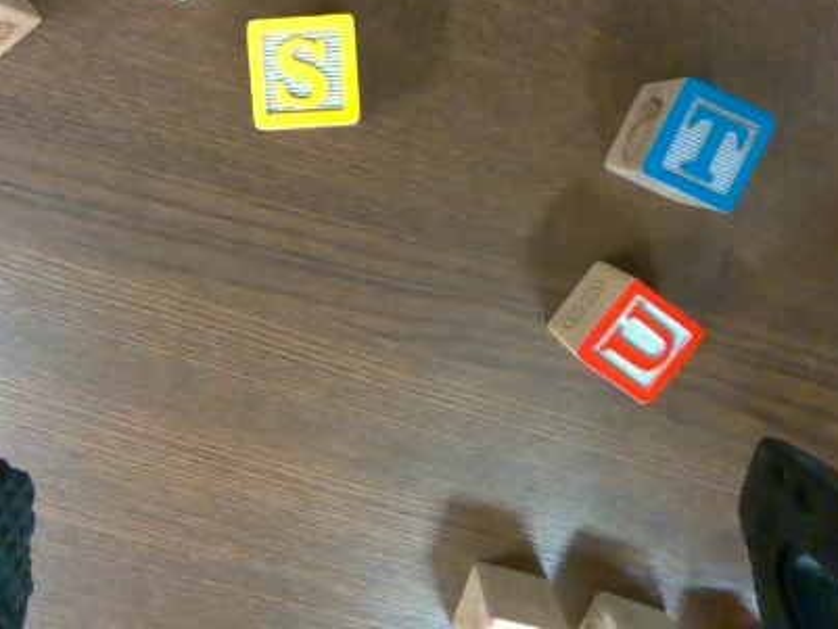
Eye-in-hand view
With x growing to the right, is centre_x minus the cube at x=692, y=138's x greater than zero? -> no
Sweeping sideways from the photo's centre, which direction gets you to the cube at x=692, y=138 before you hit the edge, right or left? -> right
